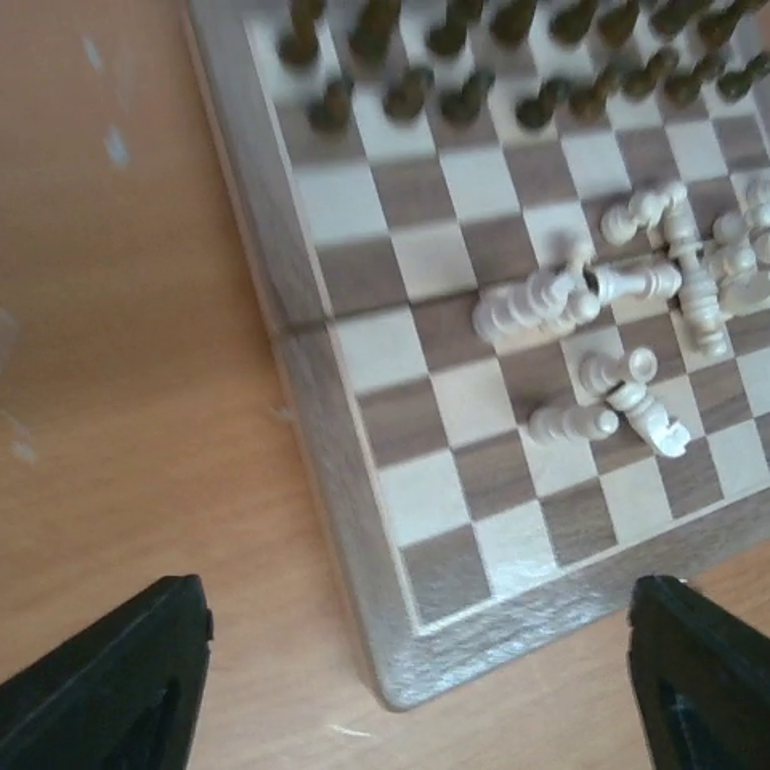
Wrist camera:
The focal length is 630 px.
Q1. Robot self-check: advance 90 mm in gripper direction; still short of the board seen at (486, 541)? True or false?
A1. true

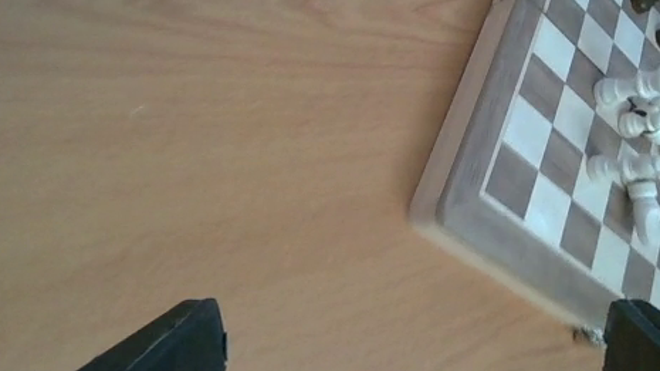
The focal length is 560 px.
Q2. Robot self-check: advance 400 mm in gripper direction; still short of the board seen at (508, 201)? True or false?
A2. false

